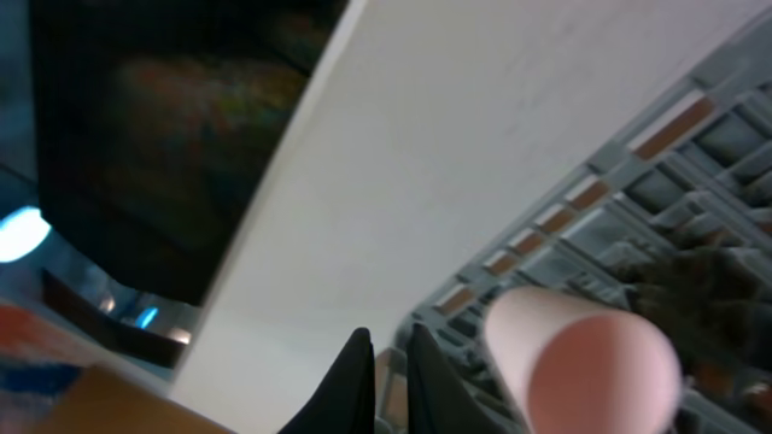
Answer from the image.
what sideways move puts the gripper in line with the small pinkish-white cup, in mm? Right by 92 mm
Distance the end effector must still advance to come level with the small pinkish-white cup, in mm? 62 mm
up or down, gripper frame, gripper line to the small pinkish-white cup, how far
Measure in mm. Down by 62 mm
